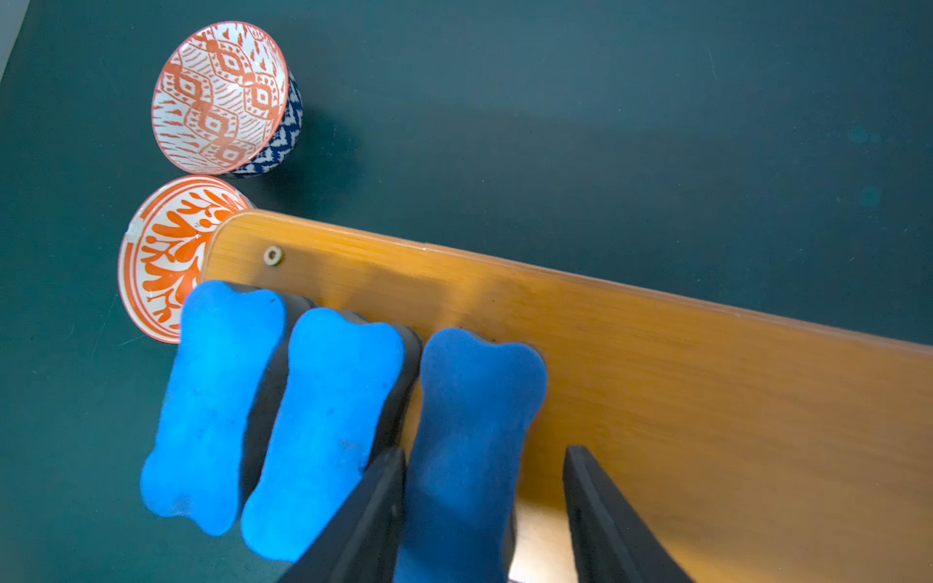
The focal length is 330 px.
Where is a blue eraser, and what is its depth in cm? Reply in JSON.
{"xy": [484, 383], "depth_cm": 8.5}
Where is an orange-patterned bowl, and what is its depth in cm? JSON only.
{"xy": [173, 225], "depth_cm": 25.4}
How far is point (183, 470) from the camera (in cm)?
10.0
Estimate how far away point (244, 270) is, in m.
0.130
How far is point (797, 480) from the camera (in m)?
0.100
